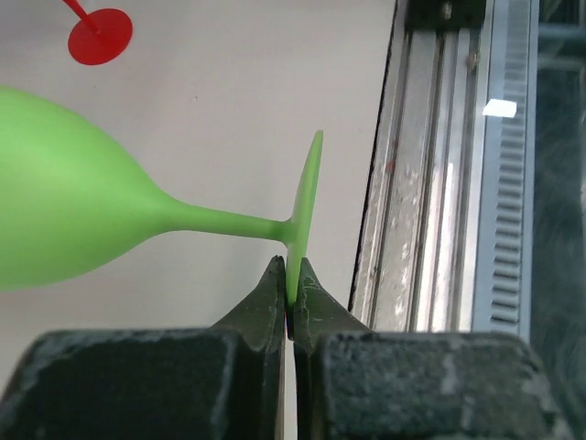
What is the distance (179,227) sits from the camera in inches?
5.08

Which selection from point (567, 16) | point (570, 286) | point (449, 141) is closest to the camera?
point (570, 286)

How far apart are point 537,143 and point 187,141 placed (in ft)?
1.009

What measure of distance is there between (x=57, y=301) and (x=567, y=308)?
0.409 m

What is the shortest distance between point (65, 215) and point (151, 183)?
0.096 ft

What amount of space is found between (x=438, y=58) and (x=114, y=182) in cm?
32.0

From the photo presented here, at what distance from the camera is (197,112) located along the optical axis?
1.130 feet

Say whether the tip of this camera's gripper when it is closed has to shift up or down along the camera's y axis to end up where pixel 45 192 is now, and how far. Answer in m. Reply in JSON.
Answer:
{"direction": "up", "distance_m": 0.027}

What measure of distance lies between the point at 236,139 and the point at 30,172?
0.770ft

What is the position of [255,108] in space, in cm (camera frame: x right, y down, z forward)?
(-3.8, -10.6, 33.8)

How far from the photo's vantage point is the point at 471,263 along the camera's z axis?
0.274 m

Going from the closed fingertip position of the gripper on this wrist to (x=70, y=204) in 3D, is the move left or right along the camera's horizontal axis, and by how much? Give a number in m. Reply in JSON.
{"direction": "left", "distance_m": 0.069}

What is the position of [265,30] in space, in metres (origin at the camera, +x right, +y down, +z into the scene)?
(-0.031, -0.194, 0.363)

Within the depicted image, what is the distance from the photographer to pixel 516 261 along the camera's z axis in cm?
27.1

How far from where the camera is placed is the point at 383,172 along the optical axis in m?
0.305

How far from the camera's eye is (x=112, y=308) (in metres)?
0.300

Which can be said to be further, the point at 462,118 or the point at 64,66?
the point at 64,66

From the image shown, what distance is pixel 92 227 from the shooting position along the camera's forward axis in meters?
0.117

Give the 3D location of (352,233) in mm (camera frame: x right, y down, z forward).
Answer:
(47, 10, 294)

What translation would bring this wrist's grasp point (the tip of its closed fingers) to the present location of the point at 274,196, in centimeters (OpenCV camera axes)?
(-1.7, -3.9, 16.2)

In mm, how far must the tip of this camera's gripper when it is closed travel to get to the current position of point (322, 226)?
151

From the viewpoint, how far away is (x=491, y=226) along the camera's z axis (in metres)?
0.280

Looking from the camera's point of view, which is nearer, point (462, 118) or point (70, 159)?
point (70, 159)

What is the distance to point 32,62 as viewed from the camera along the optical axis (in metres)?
0.387

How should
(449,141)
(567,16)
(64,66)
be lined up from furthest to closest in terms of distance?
(64,66) > (567,16) > (449,141)

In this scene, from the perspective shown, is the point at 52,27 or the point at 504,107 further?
the point at 52,27

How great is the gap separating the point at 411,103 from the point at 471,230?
12.5cm
